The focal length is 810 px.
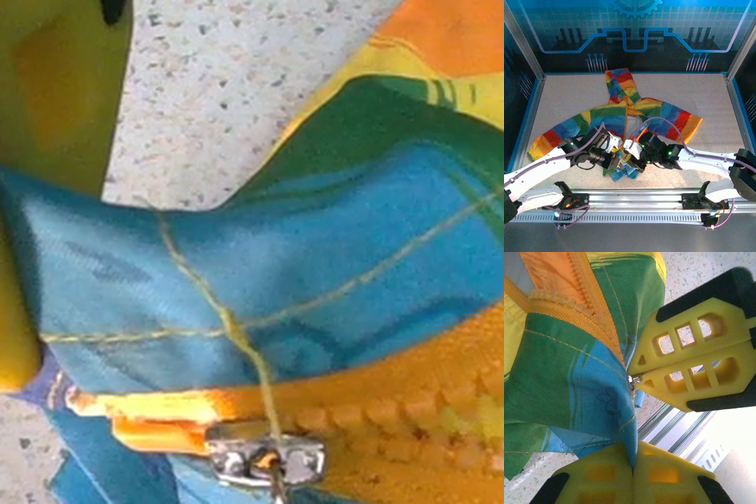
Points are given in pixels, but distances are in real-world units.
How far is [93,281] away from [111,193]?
0.555 ft

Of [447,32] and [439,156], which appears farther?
[447,32]

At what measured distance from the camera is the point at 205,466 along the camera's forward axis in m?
0.089

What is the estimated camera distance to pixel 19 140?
7.2 cm

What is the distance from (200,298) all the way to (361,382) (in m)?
0.018

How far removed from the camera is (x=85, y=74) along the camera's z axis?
3.10 inches

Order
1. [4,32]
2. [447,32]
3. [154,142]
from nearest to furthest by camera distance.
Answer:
[4,32], [447,32], [154,142]

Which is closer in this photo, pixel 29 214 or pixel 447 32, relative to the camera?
pixel 29 214

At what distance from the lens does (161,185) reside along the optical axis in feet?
0.778

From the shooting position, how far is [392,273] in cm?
7.4

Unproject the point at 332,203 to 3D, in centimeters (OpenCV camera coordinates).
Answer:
(0.7, -0.4, 7.4)

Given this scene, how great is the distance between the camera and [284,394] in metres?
0.077

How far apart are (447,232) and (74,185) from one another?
0.121ft

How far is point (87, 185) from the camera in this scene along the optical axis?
0.083 m

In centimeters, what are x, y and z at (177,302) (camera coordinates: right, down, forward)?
(-0.7, 0.5, 7.4)

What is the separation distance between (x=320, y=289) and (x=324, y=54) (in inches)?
7.23

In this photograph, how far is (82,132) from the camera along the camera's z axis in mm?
81

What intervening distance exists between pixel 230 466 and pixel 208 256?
21mm

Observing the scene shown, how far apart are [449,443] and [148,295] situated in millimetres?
33

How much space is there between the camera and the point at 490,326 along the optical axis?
0.244 feet

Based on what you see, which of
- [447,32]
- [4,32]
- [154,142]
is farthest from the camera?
[154,142]

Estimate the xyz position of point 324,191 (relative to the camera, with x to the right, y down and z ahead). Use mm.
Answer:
(7, -6, 77)

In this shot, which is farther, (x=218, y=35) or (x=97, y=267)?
(x=218, y=35)
